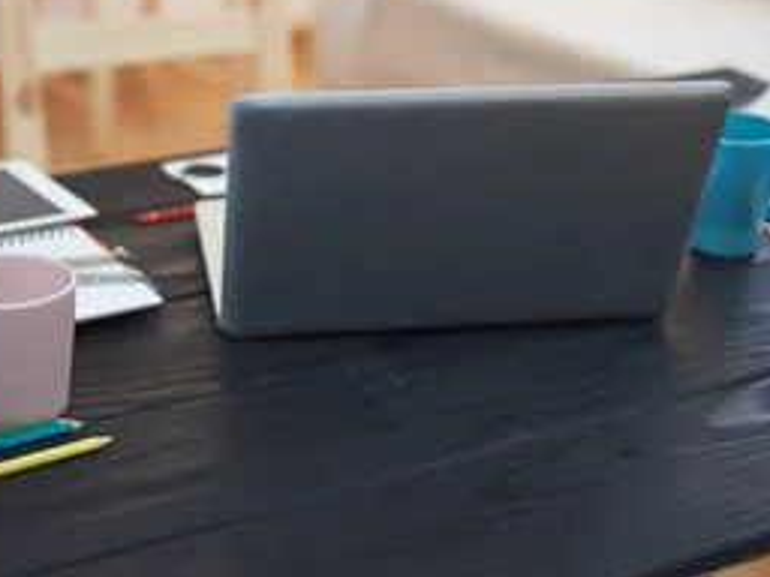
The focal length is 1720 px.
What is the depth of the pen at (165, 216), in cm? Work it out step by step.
Opposite edges: (134, 221), (196, 210)
Actual size parallel to the image plane ≈ 5.2 cm
Apparent size = √((196 - 134)² + (221 - 210)²) = 63 px
Depth = focal length · actual size / apparent size = 1720 · 5.2 / 63 = 142.0 cm
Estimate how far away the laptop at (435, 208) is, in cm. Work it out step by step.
Opposite edges: (204, 228), (696, 211)
Actual size parallel to the image plane ≈ 33.3 cm
Apparent size = √((696 - 204)² + (228 - 211)²) = 492 px
Depth = focal length · actual size / apparent size = 1720 · 33.3 / 492 = 116.4 cm
